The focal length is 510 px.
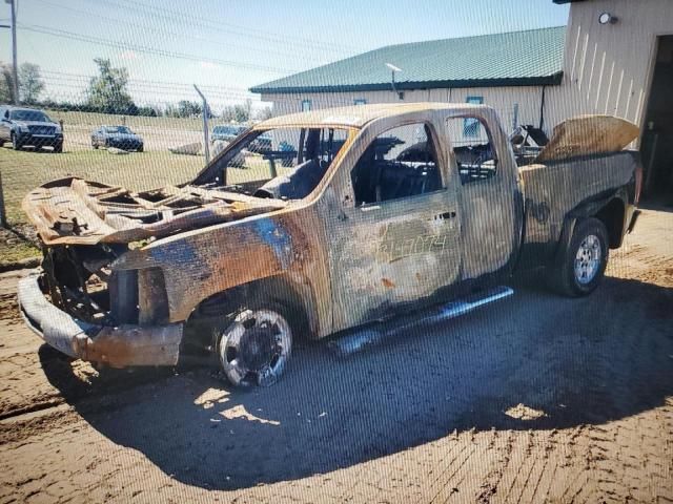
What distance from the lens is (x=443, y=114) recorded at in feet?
13.9

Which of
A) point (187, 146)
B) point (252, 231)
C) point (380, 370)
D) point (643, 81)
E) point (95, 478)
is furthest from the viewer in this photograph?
point (187, 146)

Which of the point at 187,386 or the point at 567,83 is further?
the point at 567,83

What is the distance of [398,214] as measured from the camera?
12.8 ft

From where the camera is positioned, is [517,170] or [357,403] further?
[517,170]

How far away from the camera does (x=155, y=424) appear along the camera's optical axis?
10.7ft

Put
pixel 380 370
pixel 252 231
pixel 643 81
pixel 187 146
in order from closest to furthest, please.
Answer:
pixel 252 231 < pixel 380 370 < pixel 643 81 < pixel 187 146

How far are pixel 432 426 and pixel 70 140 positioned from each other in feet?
87.6

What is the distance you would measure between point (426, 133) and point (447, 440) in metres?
2.42

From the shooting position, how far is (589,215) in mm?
5379

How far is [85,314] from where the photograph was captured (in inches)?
147

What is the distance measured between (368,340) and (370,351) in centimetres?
47

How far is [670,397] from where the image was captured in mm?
3713

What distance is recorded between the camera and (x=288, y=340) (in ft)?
12.2

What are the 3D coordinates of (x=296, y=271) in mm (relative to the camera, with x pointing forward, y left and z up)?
(3510, 279, -134)

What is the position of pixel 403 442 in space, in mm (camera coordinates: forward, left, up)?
(3168, -416, -1189)

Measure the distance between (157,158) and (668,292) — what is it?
55.2ft

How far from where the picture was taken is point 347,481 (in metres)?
2.82

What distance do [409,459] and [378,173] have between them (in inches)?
107

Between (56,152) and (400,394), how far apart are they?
58.2ft

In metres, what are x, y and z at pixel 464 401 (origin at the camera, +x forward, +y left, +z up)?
(3.63, -0.91, -1.07)

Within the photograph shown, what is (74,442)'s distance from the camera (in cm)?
308

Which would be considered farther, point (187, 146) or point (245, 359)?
point (187, 146)
